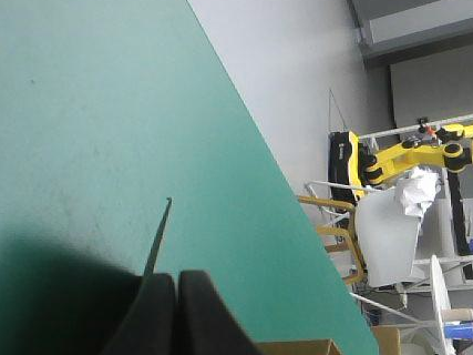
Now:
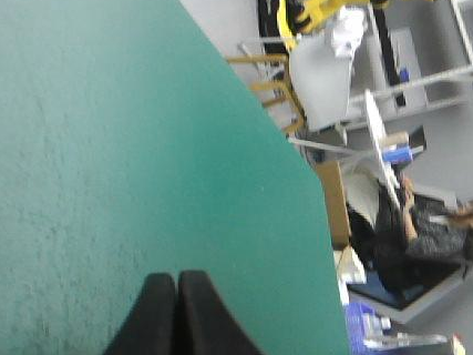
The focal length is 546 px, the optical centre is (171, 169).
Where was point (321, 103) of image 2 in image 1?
[384, 259]
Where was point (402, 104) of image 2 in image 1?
[470, 276]
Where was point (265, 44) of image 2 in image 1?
[332, 189]
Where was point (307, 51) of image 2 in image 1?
[375, 204]
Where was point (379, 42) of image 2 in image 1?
[450, 206]
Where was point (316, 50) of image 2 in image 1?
[385, 205]
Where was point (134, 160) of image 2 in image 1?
hidden
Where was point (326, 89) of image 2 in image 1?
[390, 245]
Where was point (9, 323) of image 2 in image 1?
out of view
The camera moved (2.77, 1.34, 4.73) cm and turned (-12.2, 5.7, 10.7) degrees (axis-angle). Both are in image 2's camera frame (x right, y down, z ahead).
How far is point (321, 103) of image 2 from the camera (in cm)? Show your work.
Match in image 1: (384, 259)
Lens distortion: small
With the camera's turn undone = (384, 259) rotated by (12.2, -5.7, -10.7) degrees = (325, 107)
Disparity in x = 325 - 321 = 4 px, too small to triangulate
Estimated depth ≈ 321.4 cm
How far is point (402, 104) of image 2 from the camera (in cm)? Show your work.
Match in image 1: (470, 276)
Lens distortion: small
With the camera's turn undone = (470, 276) rotated by (12.2, -5.7, -10.7) degrees = (404, 108)
Disparity in y = 108 - 104 = 4 px, too small to triangulate
Estimated depth ≈ 524.6 cm
